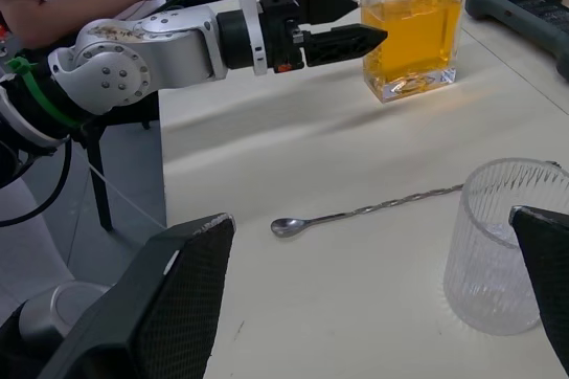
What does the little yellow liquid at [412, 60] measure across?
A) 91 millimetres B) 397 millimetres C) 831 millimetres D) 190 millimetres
A
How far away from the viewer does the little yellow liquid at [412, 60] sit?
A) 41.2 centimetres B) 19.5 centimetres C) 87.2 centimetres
A
